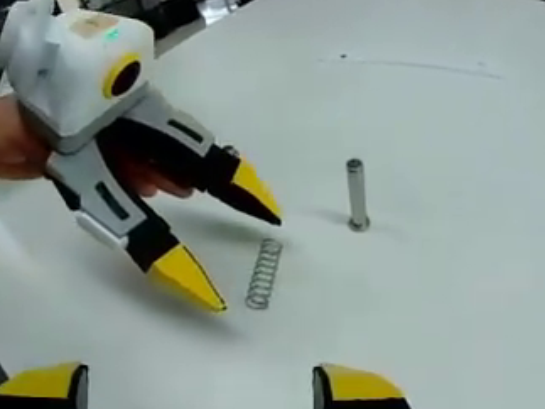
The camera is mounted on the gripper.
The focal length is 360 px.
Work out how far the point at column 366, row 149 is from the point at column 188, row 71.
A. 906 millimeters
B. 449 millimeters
B
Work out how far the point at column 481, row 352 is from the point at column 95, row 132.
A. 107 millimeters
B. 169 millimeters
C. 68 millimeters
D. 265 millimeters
D
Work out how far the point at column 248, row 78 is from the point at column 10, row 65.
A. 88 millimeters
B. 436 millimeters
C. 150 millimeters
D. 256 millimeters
B
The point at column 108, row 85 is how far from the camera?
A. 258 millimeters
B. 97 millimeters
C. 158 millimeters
C
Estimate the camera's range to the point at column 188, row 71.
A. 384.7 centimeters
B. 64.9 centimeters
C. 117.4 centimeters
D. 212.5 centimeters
B
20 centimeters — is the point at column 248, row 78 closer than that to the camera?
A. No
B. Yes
A
